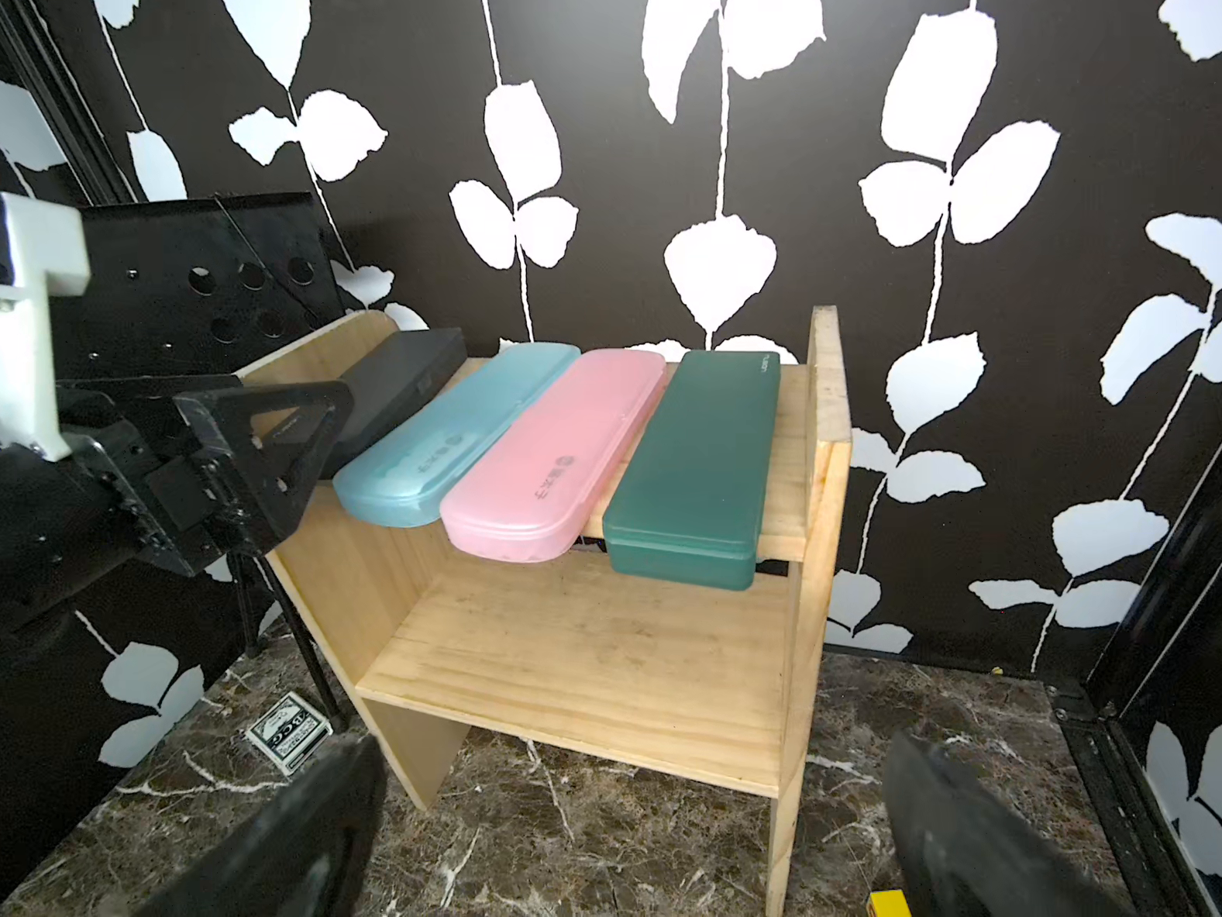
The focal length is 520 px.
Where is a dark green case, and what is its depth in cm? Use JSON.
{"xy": [683, 521], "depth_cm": 23.1}
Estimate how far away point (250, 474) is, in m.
0.218
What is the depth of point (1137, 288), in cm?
44.1
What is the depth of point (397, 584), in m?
0.519
